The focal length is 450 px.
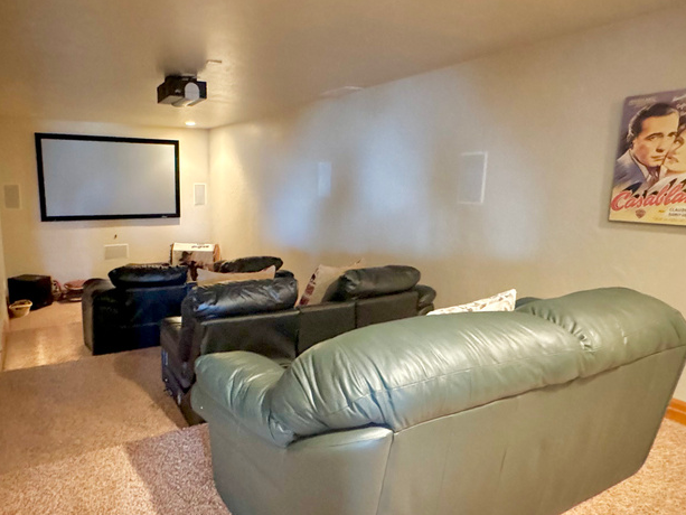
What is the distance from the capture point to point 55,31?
2429 mm

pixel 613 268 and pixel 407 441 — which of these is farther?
pixel 613 268

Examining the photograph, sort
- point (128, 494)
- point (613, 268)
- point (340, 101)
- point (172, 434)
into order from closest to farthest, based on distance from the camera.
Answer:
point (128, 494) < point (172, 434) < point (613, 268) < point (340, 101)

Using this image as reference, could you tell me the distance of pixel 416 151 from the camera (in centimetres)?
410

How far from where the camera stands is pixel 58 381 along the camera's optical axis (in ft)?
9.46

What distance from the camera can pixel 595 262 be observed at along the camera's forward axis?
3.15 m

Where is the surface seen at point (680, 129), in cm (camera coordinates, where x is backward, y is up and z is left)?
(-283, 68, -174)

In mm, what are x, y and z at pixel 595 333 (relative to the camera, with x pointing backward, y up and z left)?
(-1657, -250, -791)

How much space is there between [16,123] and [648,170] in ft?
21.5

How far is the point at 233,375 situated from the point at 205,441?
0.96 m

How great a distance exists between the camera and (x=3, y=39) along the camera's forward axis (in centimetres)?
248

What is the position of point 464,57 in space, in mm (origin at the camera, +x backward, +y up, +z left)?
(-3577, 1469, -834)

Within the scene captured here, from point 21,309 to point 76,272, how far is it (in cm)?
128

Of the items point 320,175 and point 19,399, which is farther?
point 320,175

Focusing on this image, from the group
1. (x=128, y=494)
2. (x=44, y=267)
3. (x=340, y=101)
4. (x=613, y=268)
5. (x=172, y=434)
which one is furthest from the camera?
(x=44, y=267)

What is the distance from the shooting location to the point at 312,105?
5.06 m

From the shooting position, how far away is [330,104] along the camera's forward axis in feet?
16.0

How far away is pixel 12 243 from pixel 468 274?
5.68 m

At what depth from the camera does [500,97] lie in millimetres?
3501

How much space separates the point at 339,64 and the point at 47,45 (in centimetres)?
207

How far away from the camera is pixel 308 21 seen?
259cm

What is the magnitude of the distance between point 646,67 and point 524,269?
4.36 feet

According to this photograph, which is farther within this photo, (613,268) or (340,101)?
(340,101)
